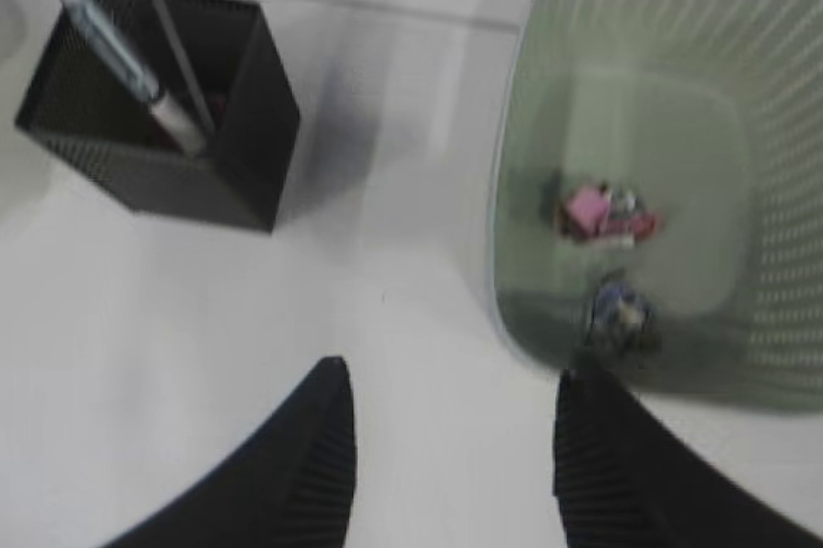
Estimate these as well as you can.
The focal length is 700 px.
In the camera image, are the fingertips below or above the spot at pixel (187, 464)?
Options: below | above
above
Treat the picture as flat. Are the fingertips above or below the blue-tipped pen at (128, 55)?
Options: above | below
below
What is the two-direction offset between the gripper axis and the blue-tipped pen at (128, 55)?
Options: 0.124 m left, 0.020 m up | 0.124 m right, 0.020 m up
0.124 m left, 0.020 m up
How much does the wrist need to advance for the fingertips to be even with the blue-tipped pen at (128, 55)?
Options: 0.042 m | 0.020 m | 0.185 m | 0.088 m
0.185 m
